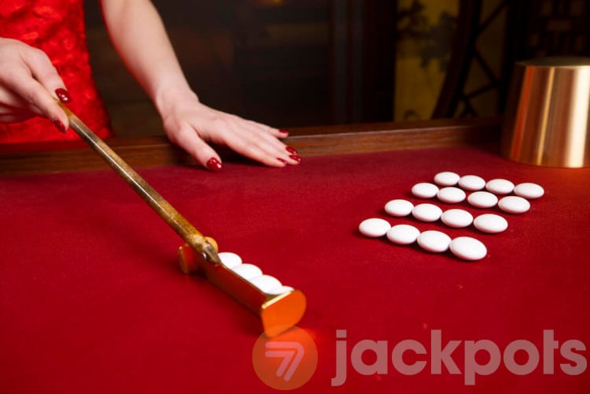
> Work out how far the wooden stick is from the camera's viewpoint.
The wooden stick is at a depth of 69.1 cm.
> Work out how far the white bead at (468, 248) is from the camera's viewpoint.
The white bead at (468, 248) is at a depth of 64.8 cm.
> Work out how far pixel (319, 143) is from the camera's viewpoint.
Pixel (319, 143) is at a depth of 94.2 cm.
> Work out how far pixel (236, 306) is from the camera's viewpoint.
Pixel (236, 306) is at a depth of 59.8 cm.
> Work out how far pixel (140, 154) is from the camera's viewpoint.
Pixel (140, 154) is at a depth of 90.9 cm.
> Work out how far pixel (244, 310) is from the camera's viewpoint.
Pixel (244, 310) is at a depth of 59.3 cm.
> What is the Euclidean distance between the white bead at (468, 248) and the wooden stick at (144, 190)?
The distance separating the white bead at (468, 248) and the wooden stick at (144, 190) is roughly 27.4 cm.
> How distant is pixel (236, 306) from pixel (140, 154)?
Between pixel (140, 154) and pixel (236, 306), the distance is 36.1 cm.
